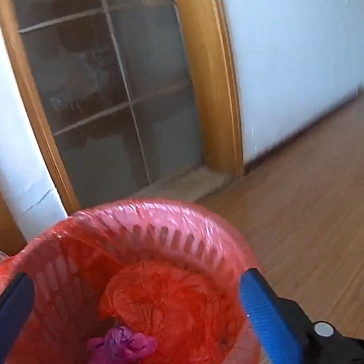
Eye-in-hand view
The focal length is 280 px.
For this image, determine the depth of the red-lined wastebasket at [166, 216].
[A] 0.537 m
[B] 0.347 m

[B]

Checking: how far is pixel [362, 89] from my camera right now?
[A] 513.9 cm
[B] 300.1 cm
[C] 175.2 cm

[B]

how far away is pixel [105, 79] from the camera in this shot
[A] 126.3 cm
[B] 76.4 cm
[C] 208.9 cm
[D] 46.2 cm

[A]

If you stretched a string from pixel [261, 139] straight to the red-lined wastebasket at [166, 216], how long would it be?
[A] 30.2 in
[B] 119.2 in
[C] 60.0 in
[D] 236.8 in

[C]

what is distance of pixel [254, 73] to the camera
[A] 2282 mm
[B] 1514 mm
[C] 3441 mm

[B]

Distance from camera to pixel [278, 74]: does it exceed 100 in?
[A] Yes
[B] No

[B]

